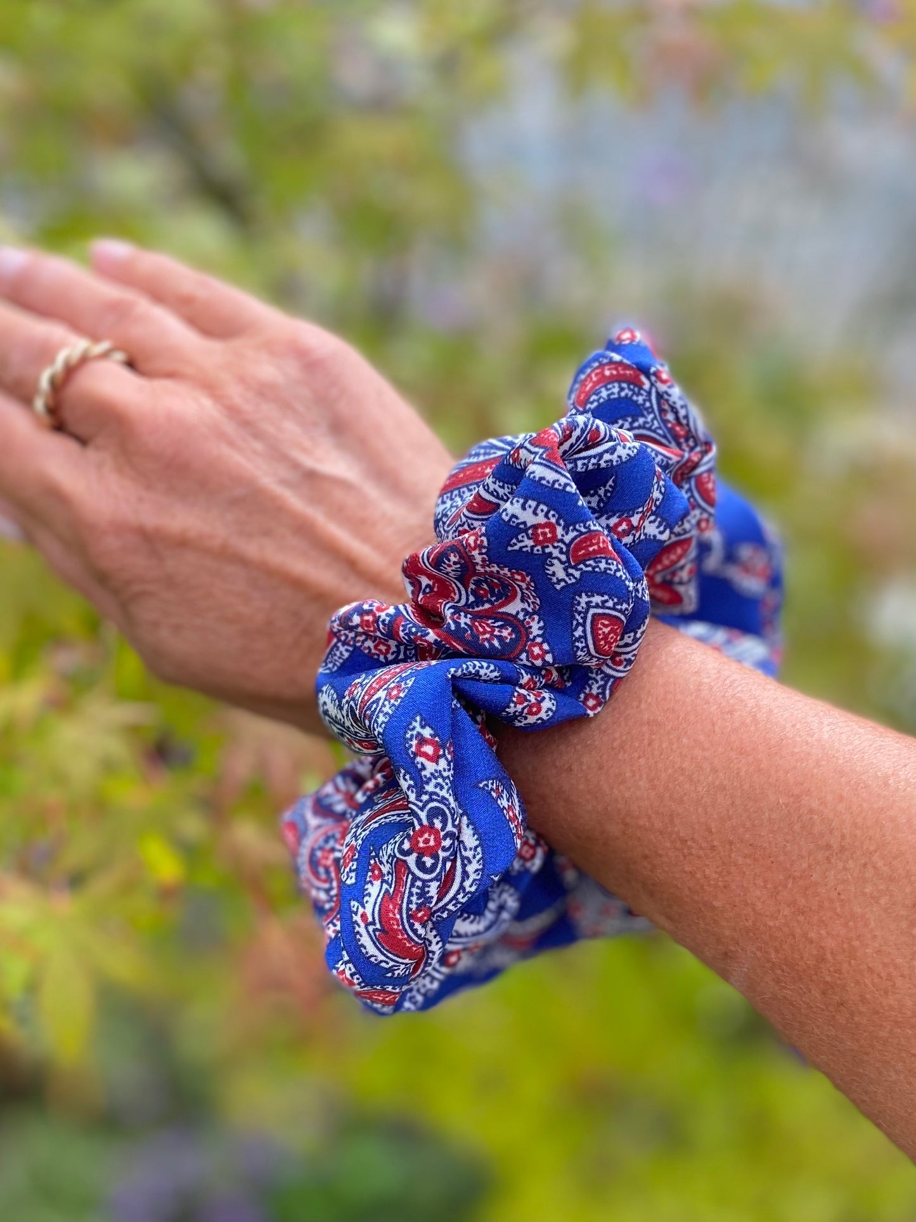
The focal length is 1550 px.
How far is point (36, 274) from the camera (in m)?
0.35
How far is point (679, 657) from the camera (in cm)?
26.4
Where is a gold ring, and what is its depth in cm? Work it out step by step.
Location: (65, 370)
Edges: (32, 409), (110, 340)
Span in the image = √((110 − 32)² + (409 − 340)²) = 104 px
Physical span ≈ 2.2 cm
Distance = focal length × physical span ÷ span in the image = 1550 × 2.2 ÷ 104 = 32.8 cm
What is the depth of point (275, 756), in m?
0.34
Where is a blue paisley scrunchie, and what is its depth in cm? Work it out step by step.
Location: (513, 663)
Edges: (347, 985), (669, 379)
Span in the image = √((669 − 347)² + (985 − 379)²) = 686 px
Physical span ≈ 11.4 cm
Distance = focal length × physical span ÷ span in the image = 1550 × 11.4 ÷ 686 = 25.8 cm
